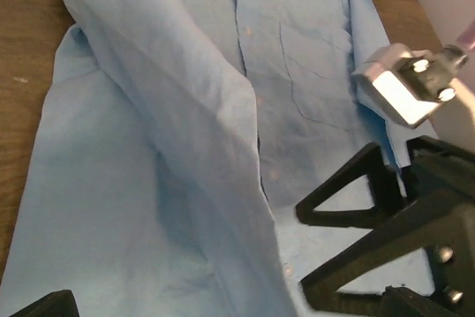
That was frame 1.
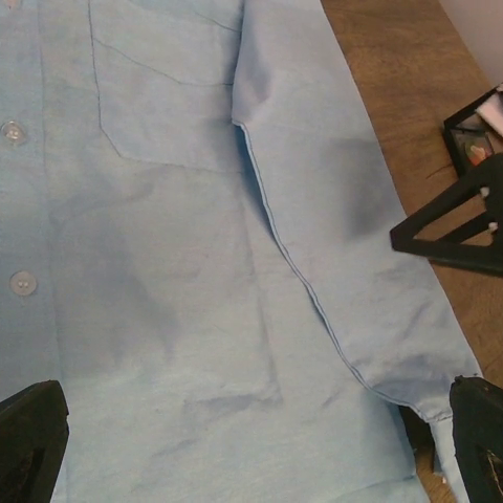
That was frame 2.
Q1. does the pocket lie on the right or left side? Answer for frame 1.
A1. right

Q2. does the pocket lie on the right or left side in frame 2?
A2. left

